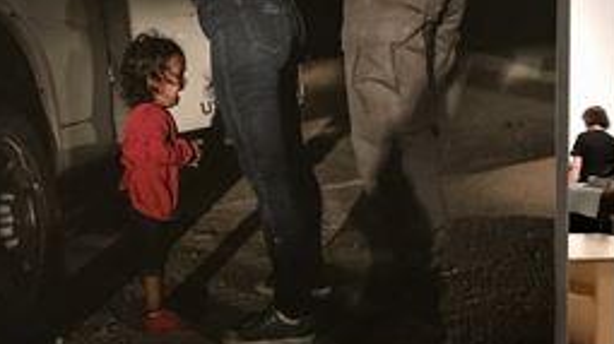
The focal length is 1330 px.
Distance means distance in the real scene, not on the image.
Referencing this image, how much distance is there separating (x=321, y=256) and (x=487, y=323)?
452mm

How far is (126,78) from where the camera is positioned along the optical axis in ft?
9.46

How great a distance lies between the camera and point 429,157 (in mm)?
3125

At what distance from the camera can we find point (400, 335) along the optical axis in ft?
10.2

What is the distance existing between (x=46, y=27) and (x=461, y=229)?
107 cm

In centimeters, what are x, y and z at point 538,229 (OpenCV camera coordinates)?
(54, 14, 323)

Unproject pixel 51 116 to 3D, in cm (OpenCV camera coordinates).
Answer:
(-55, -12, 284)

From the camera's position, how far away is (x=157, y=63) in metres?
2.90

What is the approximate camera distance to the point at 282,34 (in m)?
2.97

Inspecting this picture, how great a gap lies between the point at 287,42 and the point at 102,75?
421 mm

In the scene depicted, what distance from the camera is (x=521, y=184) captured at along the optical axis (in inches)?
126

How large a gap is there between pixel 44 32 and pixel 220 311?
2.42 ft

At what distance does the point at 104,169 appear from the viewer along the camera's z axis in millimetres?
2878

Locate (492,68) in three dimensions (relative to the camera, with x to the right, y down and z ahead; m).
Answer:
(0.42, -0.24, 3.15)

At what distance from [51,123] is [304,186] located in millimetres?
591

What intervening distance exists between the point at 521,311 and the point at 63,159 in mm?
1154

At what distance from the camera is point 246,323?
9.84ft

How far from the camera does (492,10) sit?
10.3 feet
